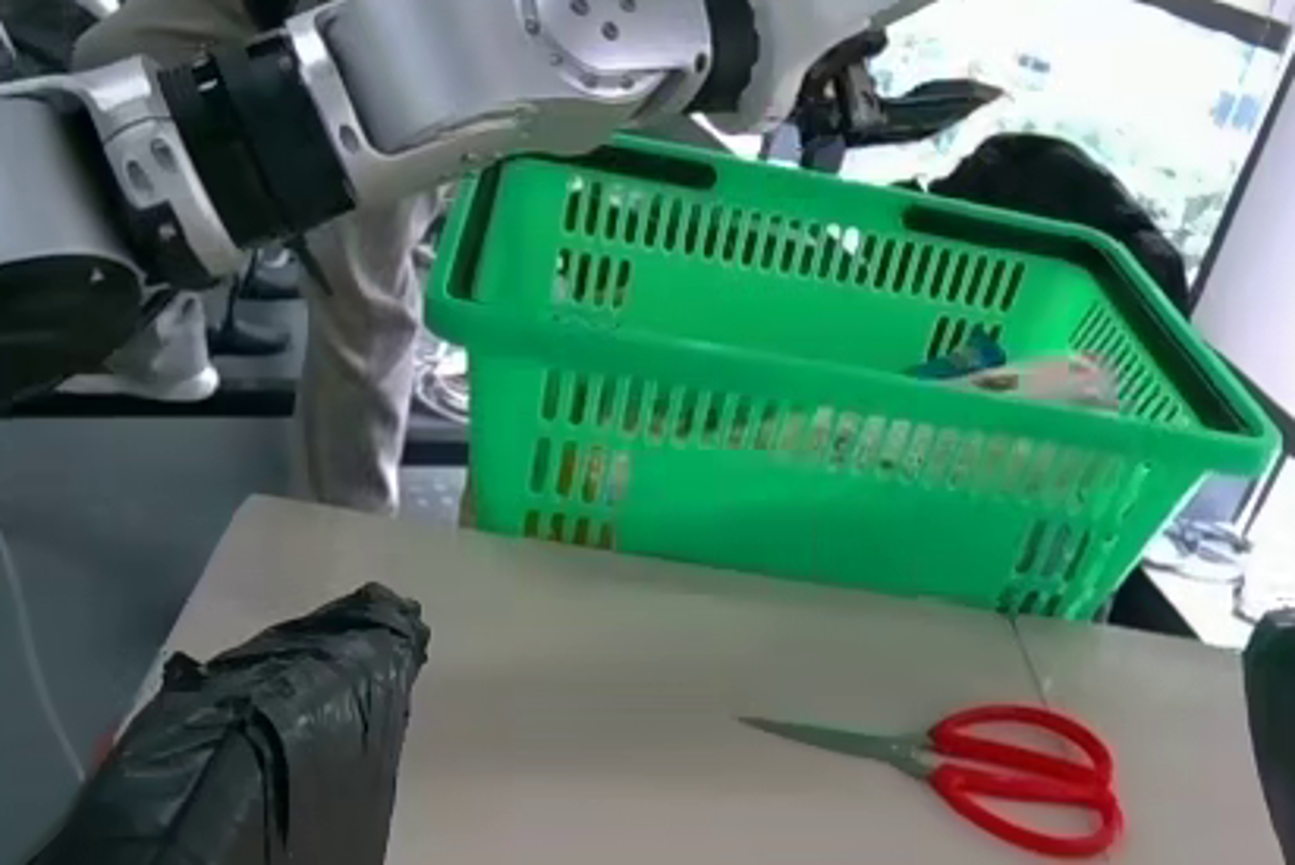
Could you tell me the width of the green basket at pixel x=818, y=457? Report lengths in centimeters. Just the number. 36.5
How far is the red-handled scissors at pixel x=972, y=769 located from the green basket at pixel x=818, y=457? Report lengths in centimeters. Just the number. 15.1
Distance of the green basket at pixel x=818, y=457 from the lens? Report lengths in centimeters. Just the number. 54.9
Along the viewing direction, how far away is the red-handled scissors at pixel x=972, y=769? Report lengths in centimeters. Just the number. 48.7
